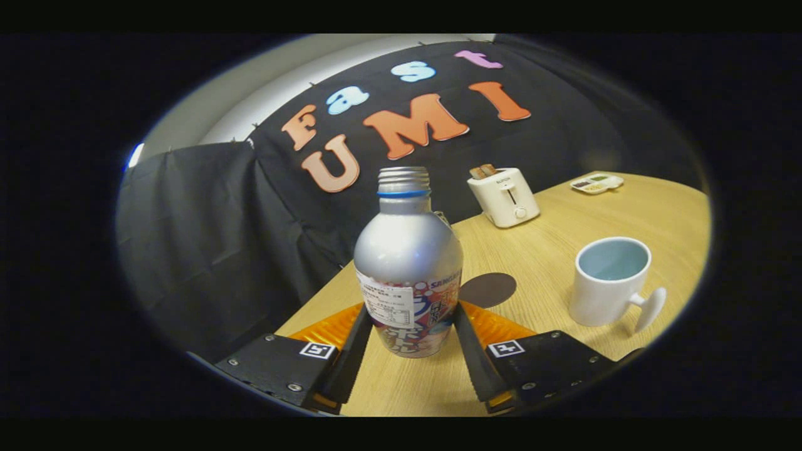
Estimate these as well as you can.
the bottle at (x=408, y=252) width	5.8 cm.
